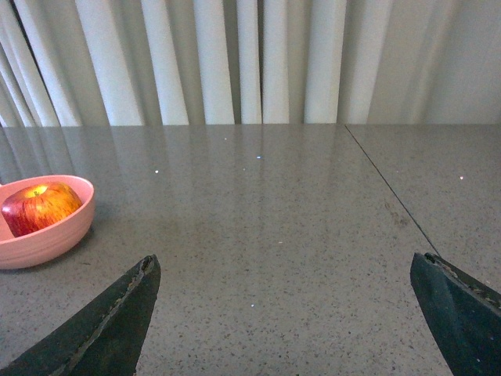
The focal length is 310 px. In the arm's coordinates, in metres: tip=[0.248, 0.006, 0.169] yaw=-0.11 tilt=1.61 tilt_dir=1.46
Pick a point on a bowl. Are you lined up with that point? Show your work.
Bowl: at (43, 240)
Spot straight below the gripper: below the image
Offset right in the image ≈ -0.206 m
Offset up in the image ≈ 0.154 m
Image right, in the arm's axes = (cos(yaw), sin(yaw)) = (cos(-0.11), sin(-0.11)) = (0.994, -0.110)
Image up, in the arm's axes = (-sin(yaw), cos(yaw)) = (0.110, 0.994)
Move = offset right · image right + offset up · image up = -0.206 · (0.994, -0.110) + 0.154 · (0.110, 0.994) = (-0.188, 0.176) m
New position = tip + move = (0.248, 0.006) + (-0.188, 0.176) = (0.060, 0.182) m
Length of the move = √((-0.188)² + 0.176²) = 0.258 m
Lined up (within 0.02 m)? 0.258 ≥ 0.02, so no
